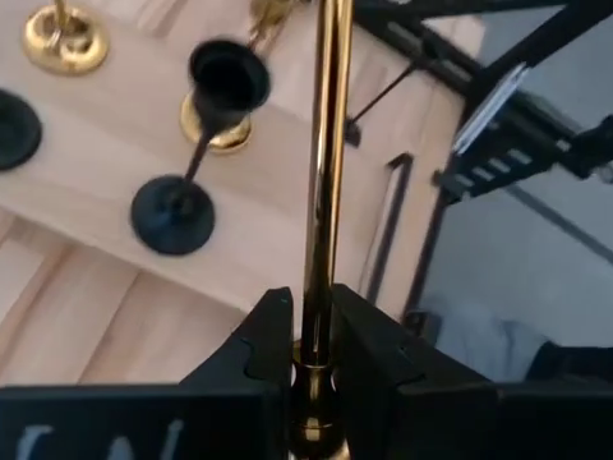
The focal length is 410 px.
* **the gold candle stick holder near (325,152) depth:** 8 cm
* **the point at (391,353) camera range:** 7 cm
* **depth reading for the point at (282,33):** 61 cm
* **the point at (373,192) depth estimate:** 43 cm
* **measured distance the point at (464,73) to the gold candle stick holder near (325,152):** 75 cm
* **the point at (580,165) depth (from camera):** 79 cm
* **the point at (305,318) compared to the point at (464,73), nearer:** The point at (305,318)
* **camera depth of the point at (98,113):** 34 cm
